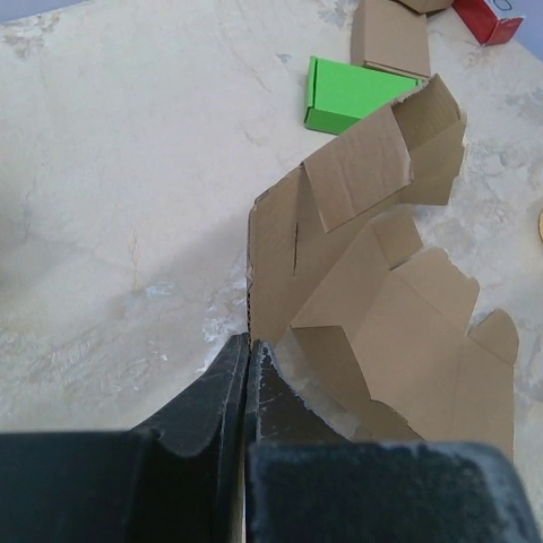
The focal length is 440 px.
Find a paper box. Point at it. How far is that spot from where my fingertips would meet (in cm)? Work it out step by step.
Where the fingertips would meet: at (250, 348), depth ≈ 14.8 cm
Paper box: at (389, 40), depth ≈ 52.2 cm
Ahead = object depth - fingertip depth = 52.2 - 14.8 = 37.4 cm
Right of the fingertips ≈ 14.5 cm
Down from the fingertips ≈ -30.5 cm
Total distance = sqrt(ahead^2 + right^2 + down^2) = sqrt(37.4^2 + 14.5^2 + (-30.5)^2) = 50.4 cm
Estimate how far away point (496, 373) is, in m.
0.378
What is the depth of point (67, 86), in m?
0.442
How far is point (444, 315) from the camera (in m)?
0.392
